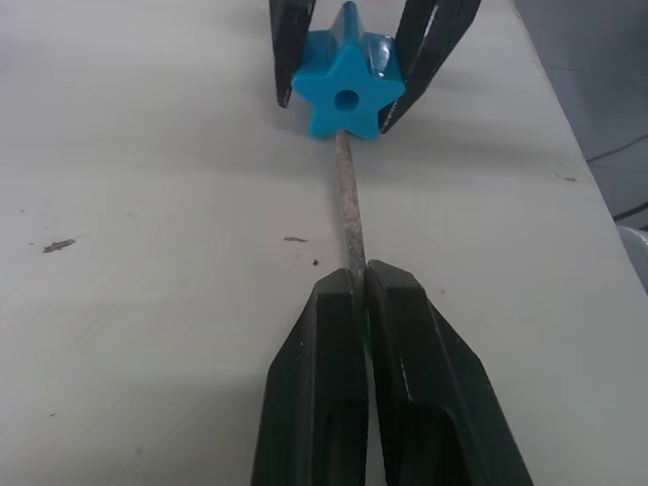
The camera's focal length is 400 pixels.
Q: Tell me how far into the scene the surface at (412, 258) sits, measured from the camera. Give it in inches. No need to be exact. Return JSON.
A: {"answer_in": 4}
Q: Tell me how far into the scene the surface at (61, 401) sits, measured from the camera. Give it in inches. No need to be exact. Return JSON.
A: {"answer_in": 3}
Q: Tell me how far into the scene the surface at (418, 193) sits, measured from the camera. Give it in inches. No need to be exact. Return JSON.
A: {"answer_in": 5}
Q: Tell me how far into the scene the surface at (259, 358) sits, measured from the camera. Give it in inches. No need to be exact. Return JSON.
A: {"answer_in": 4}
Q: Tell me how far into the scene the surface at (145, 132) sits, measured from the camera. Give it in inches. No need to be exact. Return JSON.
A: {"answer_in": 5}
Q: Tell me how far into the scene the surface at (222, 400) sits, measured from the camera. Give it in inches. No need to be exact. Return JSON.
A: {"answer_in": 4}
